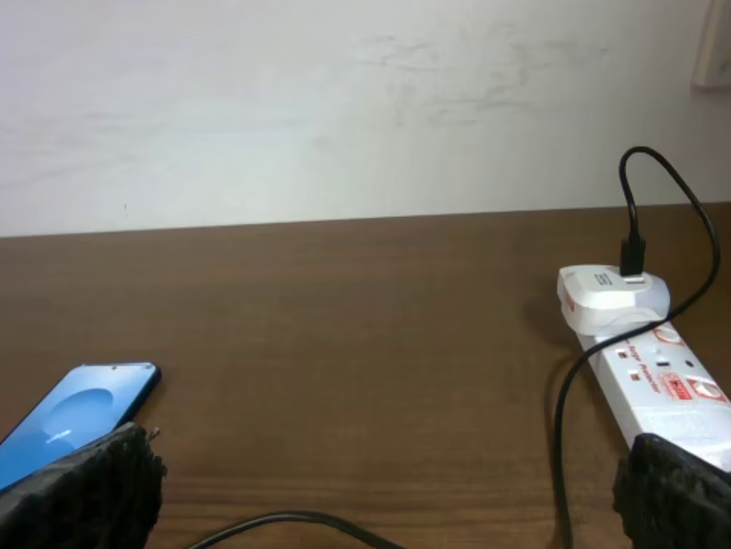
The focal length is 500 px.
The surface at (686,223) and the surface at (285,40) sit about 49 cm from each other.
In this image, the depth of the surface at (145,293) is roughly 51 cm.
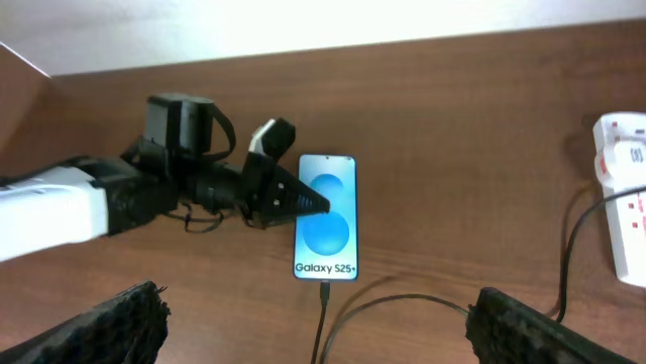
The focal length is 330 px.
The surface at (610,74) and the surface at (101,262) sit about 84 cm from each other.
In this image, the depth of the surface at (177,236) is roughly 54 cm.
